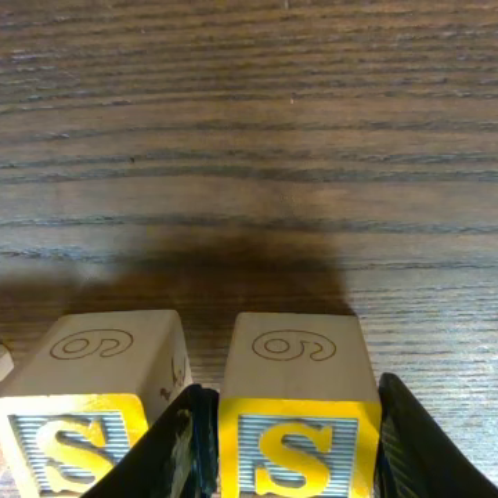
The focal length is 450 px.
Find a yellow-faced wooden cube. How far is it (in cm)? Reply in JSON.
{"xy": [299, 407], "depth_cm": 7.8}
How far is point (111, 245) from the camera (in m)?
0.106
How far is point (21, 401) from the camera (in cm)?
8.3
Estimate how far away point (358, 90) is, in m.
0.092
